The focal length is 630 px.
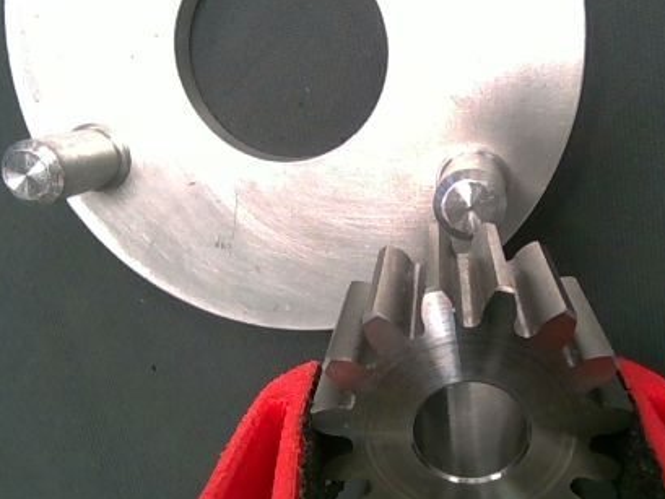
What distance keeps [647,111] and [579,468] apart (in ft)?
0.282

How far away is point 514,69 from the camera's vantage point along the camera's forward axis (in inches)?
5.02

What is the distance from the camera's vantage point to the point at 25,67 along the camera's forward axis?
0.490ft

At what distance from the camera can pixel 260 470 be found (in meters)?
0.080

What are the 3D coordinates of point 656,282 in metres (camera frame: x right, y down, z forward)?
(0.076, 0.008, 0.141)

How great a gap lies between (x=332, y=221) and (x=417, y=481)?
0.241ft

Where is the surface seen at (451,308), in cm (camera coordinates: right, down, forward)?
(1.5, 0.7, 7.7)

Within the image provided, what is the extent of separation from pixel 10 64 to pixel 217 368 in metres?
0.090

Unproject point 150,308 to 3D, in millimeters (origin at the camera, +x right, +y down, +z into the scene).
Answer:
(-46, 15, 168)

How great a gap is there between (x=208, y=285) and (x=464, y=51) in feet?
0.266

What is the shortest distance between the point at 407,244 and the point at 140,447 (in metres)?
0.097

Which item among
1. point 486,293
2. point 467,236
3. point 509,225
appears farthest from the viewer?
point 509,225

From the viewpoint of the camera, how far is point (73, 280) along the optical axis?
17.1cm

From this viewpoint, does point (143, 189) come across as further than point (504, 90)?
Yes

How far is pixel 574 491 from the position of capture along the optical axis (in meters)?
0.083

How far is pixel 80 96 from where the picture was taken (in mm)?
149

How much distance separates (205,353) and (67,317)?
0.126 ft

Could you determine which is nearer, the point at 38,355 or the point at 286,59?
the point at 286,59

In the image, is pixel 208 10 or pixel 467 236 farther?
pixel 208 10

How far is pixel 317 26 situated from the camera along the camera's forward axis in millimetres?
140

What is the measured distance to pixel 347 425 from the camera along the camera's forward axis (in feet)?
0.268

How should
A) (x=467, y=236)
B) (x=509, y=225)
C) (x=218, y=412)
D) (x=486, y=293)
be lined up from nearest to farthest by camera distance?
(x=486, y=293)
(x=467, y=236)
(x=509, y=225)
(x=218, y=412)

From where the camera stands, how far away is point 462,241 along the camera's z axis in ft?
0.386
